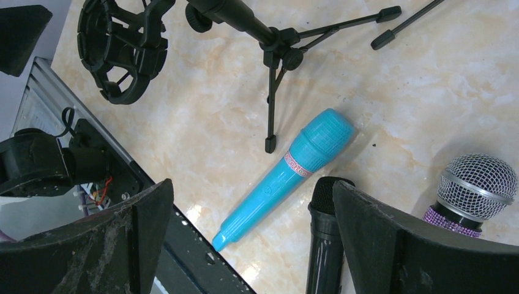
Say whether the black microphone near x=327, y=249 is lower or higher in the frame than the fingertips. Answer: lower
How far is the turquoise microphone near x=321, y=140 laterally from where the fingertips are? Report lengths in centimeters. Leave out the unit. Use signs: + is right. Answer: 6.5
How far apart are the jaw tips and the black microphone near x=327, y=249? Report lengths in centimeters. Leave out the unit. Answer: 15.9
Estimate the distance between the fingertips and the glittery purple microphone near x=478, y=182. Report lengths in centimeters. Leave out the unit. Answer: 18.2
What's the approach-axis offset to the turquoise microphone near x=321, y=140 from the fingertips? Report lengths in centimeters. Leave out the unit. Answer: 9.3
